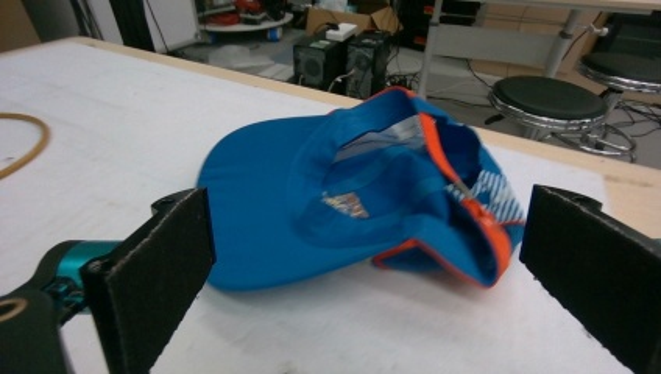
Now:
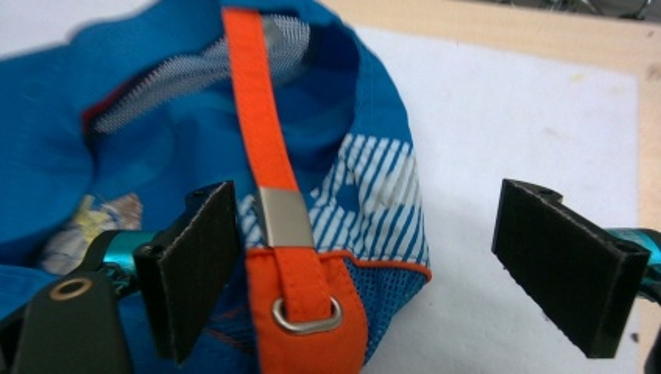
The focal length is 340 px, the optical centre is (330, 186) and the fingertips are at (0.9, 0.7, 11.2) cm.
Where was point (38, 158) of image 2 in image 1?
[302, 167]
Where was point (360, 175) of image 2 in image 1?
[490, 187]
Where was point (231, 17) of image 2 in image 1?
[423, 117]
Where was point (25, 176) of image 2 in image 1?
[296, 175]
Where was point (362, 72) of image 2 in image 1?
[481, 148]
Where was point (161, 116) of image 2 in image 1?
[374, 155]
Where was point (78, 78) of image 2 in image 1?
[335, 131]
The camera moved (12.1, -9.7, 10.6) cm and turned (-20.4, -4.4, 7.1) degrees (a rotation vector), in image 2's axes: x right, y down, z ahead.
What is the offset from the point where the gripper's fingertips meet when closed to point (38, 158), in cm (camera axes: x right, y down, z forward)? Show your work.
Same point in image 1: (302, 167)
Lens distortion: small
Corrected for the turn = (302, 167) rotated by (20.4, 4.4, -7.1) degrees = (317, 40)
Disparity in x = 317 − 38 = 279 px
Pixels from centre = 317 − 330 = -13 px
Depth = (focal length × move right − pixels from centre × move ahead) / disparity = (340 × 12.1 − (-13) × 10.6) / 279 = (4114 − (-137.8)) / 279 = 4251.8 / 279 = 15.2 cm
Right of the camera ≈ -13.2 cm
Down from the camera ≈ -1.3 cm
From the fingertips = (right, down, depth) − fingertips = (-13.2, -1.3, 15.2) − (0.9, 0.7, 11.2) = (-14.1, -2.0, 4.0) cm
Would the fingertips close on that exact spot? no
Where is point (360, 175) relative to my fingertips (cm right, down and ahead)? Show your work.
Same point in image 1: (490, 187)
Lens distortion: small
Corrected for the turn = (490, 187) rotated by (20.4, 4.4, -7.1) degrees = (528, 33)
Disparity in x = 528 − 360 = 168 px
Pixels from centre = 528 − 330 = 198 px
Depth = (focal length × move right − pixels from centre × move ahead) / disparity = (340 × 12.1 − 198 × 10.6) / 168 = (4114 − 2098.8) / 168 = 2015.2 / 168 = 12.0 cm
Right of the camera = (x − centre x) × depth / focal length = (360 − 330) × 12.0 / 340 = 1.1 cm
Down from the camera = (y − centre y) × depth / focal length = (175 − 186) × 12.0 / 340 = -0.4 cm
From the fingertips = (right, down, depth) − fingertips = (1.1, -0.4, 12.0) − (0.9, 0.7, 11.2) = (0.2, -1.1, 0.8) cm
Would the fingertips close on that exact spot? maybe
